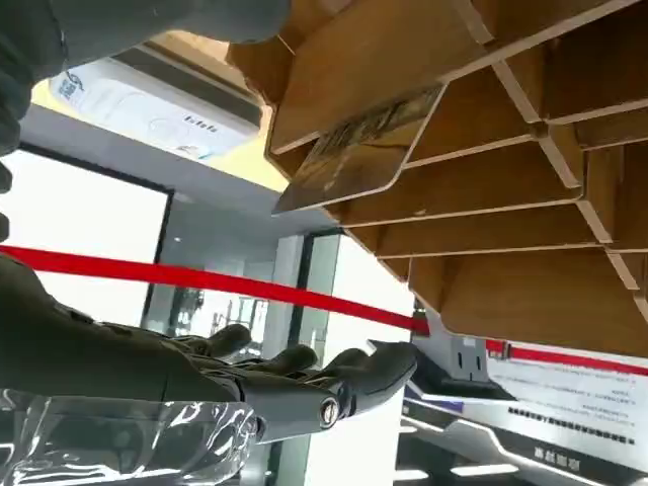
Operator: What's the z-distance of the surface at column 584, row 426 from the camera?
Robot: Around 6170 millimeters
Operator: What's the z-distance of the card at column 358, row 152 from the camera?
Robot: Around 130 millimeters
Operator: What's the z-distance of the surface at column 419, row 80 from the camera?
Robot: Around 127 millimeters
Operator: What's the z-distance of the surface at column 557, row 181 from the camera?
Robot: Around 138 millimeters
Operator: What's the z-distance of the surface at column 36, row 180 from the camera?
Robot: Around 2929 millimeters
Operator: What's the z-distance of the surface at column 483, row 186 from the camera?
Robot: Around 156 millimeters
